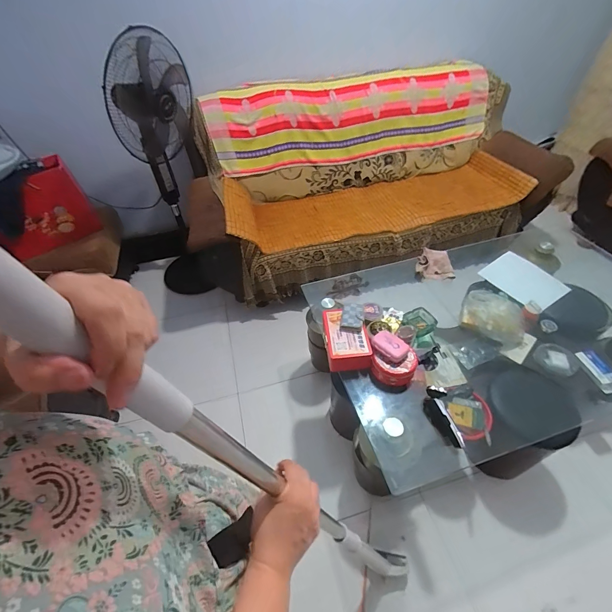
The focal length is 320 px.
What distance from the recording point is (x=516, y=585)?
0.98 m

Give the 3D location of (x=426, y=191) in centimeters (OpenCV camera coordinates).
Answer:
(70.4, -67.0, 184.6)

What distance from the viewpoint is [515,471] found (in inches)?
45.80

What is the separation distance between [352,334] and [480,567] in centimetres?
86.2

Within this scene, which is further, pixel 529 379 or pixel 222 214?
pixel 222 214

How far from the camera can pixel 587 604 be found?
0.96m

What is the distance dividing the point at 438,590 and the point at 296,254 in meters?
1.34

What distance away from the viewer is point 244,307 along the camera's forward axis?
174.8cm

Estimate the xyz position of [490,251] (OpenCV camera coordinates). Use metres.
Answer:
(1.048, -0.311, 1.792)

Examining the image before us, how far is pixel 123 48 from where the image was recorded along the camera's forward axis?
1.20 metres

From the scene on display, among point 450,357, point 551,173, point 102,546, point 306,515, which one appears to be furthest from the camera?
point 551,173

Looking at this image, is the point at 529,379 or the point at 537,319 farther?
the point at 537,319

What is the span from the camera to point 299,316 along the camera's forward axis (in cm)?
174.3

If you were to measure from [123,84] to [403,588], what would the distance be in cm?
209.5

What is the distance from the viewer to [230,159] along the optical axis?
1664 millimetres

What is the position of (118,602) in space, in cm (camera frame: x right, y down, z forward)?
(-11.5, 18.2, 19.4)

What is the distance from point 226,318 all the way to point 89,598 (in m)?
1.65

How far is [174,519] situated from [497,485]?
1286 mm

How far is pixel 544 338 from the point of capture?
122.1cm

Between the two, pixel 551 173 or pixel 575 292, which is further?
pixel 551 173

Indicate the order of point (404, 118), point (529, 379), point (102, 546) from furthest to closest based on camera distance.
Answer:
point (404, 118) > point (529, 379) > point (102, 546)

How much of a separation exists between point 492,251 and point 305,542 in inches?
73.37

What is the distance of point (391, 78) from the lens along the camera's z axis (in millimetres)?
1737
